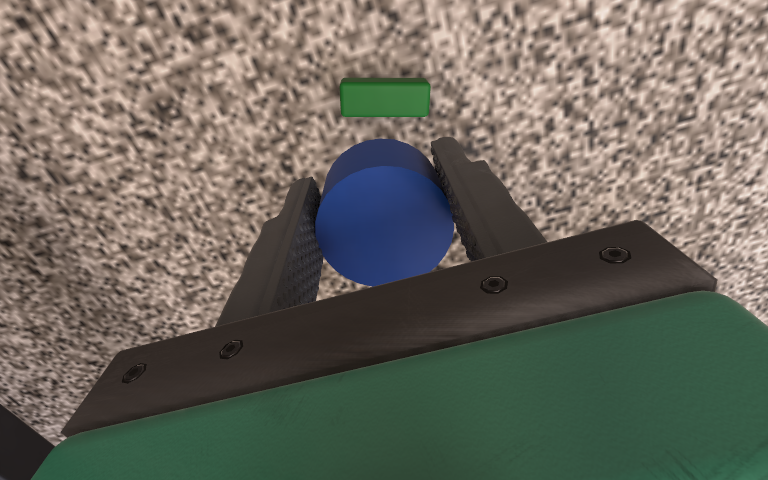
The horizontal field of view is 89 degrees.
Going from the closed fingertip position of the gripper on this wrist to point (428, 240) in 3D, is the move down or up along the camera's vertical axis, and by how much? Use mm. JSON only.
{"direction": "down", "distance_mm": 28}

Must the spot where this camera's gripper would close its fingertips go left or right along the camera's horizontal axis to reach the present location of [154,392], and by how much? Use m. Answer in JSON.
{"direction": "left", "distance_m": 0.038}

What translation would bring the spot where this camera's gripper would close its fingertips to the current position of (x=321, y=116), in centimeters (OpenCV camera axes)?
(-5.8, -9.2, 19.4)

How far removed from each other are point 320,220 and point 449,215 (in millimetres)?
51

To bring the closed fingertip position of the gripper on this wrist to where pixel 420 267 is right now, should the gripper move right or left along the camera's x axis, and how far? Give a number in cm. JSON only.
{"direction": "right", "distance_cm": 1.9}

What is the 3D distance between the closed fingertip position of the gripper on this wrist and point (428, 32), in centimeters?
22.7

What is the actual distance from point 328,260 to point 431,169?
5.8 centimetres

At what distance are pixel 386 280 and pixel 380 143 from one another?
0.059 meters

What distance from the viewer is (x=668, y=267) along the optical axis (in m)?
0.061

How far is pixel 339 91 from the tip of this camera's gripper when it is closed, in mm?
218

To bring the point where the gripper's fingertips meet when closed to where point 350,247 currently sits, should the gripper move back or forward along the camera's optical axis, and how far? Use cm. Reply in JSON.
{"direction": "back", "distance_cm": 2.3}

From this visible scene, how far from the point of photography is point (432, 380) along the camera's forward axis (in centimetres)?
5.5

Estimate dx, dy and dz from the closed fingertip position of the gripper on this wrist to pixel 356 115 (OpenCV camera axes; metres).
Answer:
(-0.022, -0.084, 0.166)

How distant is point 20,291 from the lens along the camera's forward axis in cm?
47.1

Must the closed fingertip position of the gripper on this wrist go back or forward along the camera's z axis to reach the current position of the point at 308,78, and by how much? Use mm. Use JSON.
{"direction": "forward", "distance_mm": 176}

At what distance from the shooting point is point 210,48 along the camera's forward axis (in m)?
0.344

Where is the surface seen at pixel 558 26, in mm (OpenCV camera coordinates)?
(155, -189, 346)

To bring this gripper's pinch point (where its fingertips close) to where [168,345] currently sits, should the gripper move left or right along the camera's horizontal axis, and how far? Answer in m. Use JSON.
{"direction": "left", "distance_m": 0.042}

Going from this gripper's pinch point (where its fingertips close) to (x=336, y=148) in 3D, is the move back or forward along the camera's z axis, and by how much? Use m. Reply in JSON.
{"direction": "forward", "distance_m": 0.211}

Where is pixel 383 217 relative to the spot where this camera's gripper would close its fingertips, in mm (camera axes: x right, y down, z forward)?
(3, 18, -30)
